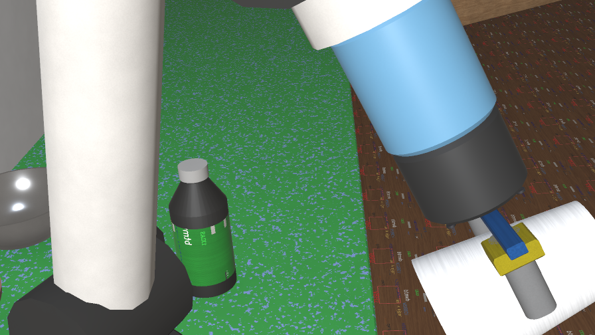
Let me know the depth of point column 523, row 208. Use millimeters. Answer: 2239 millimetres.
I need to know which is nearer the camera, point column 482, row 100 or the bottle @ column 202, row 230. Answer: Point column 482, row 100.
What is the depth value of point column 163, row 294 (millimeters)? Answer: 559 millimetres.
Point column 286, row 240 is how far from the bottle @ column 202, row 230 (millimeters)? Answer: 152 millimetres.
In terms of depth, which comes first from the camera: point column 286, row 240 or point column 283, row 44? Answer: Point column 286, row 240.
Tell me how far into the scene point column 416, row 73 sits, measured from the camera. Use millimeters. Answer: 315 millimetres.
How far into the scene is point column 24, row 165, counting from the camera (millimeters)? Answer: 1065 millimetres.
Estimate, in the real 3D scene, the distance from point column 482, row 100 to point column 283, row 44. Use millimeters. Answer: 1266 millimetres.
